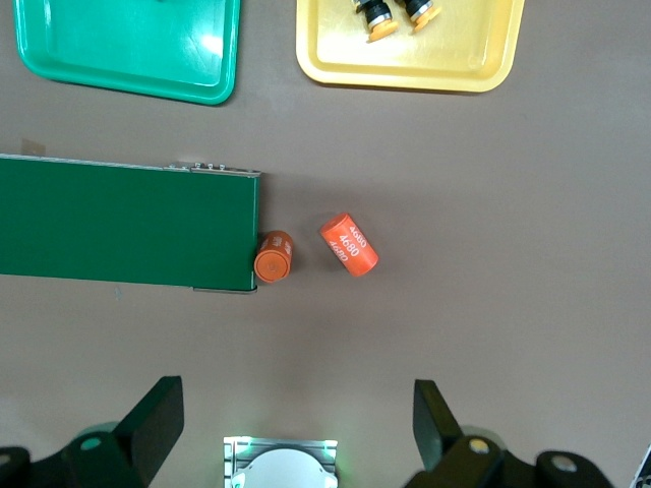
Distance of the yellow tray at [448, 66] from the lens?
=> about 50.2 cm
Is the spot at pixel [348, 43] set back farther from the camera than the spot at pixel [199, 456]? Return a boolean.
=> false
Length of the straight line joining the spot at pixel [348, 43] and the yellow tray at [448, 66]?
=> about 13.1 cm
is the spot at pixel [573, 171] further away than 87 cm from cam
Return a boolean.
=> false
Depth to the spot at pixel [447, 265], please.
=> about 58.8 cm
